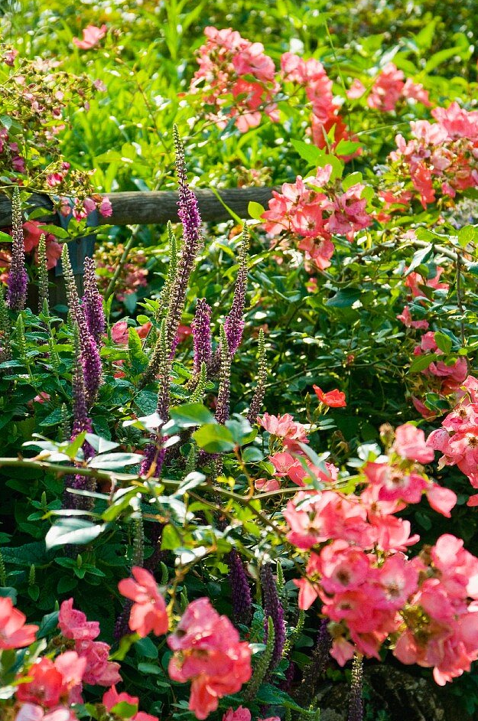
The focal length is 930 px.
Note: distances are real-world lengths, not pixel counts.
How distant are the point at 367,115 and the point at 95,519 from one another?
8.40ft

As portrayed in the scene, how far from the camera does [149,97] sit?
330 cm

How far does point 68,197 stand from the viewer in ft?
7.18

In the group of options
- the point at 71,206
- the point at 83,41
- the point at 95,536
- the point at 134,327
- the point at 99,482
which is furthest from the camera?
the point at 83,41

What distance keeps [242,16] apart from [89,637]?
161 inches

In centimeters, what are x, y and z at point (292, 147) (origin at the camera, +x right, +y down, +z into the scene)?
(19, -77, 334)

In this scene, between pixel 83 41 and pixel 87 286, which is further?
pixel 83 41

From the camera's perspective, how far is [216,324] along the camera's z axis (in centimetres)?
248

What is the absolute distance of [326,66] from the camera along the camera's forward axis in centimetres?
379

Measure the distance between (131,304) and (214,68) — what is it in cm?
82

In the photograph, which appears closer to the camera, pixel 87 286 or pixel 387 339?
pixel 87 286

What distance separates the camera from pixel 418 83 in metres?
3.44

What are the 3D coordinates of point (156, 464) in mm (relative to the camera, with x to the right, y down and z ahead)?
(-116, 145, 1305)

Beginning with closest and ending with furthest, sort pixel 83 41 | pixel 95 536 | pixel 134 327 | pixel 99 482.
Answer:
pixel 95 536 → pixel 99 482 → pixel 134 327 → pixel 83 41

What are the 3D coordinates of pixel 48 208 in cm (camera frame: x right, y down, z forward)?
(-47, -38, 230)

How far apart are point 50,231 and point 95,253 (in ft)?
1.99

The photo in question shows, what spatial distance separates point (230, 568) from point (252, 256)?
1092 millimetres

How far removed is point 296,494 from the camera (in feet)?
4.90

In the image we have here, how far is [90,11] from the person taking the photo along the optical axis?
14.4ft

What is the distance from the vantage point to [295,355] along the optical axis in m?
2.58

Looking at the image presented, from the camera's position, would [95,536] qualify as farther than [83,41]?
No

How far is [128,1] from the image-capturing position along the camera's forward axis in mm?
4617

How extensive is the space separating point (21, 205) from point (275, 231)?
23.3 inches
